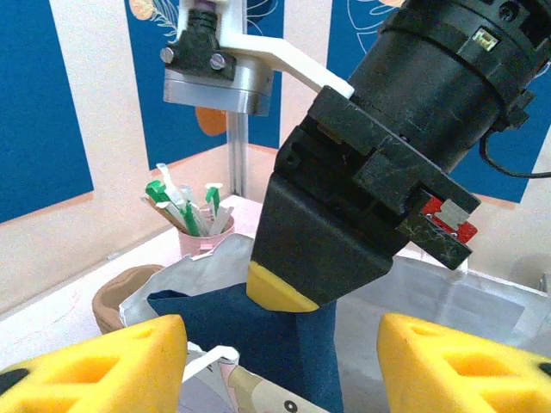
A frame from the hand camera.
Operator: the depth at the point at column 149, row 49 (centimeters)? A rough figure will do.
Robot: 64 cm
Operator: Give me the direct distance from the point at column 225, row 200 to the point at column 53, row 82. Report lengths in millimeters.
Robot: 461 mm
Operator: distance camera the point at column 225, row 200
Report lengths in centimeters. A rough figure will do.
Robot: 89 cm
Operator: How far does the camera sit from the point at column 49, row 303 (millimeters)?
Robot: 537 mm
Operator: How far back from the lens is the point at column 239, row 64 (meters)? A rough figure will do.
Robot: 0.13 m
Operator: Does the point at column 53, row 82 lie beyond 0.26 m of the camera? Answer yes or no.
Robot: yes
